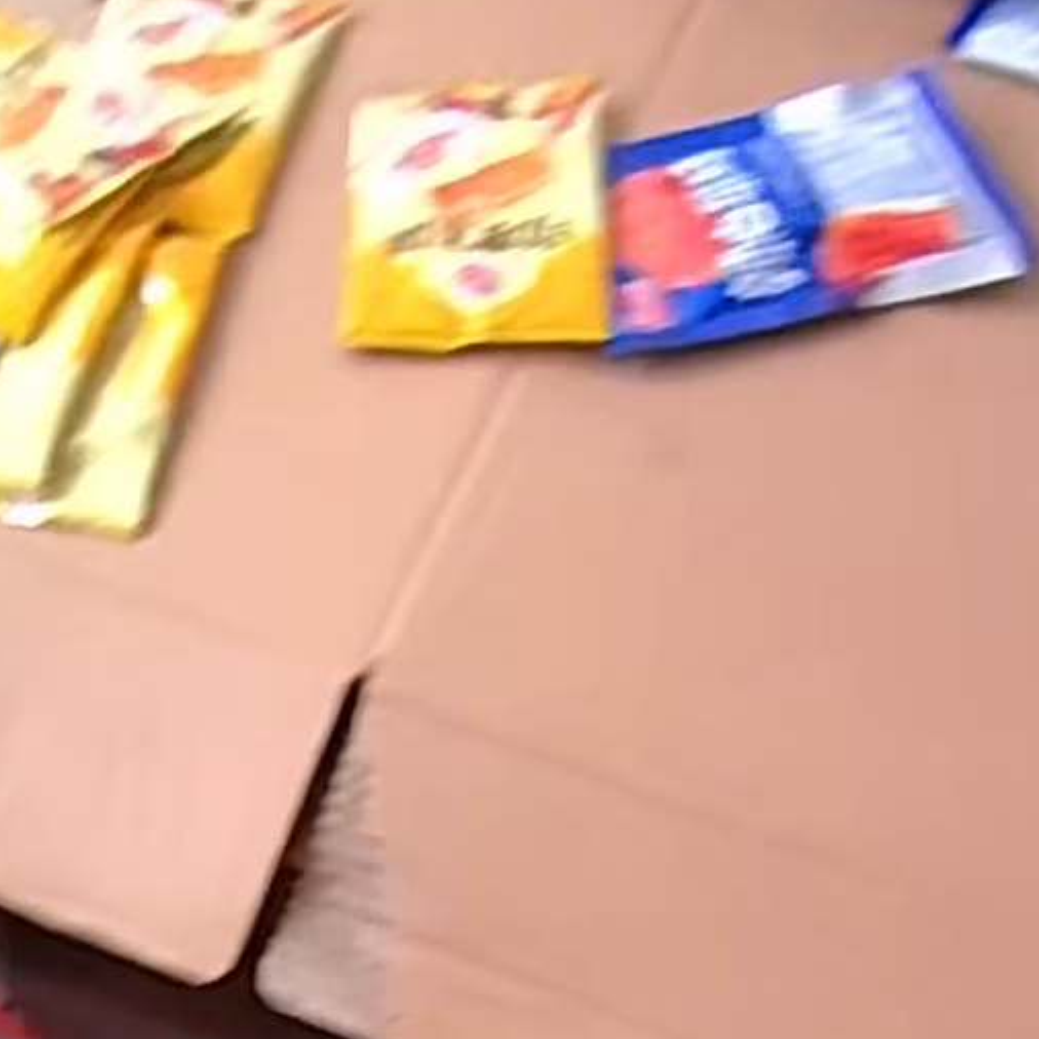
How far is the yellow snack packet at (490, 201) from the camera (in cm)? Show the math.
Edges: (475, 84), (475, 351)
Real size ≈ 10.9 cm
Size in the image = 351 - 84 = 267 px
Focal length ≈ 1570 px
Depth = focal length · real size / size in the image = 1570 · 10.9 / 267 = 64.1 cm
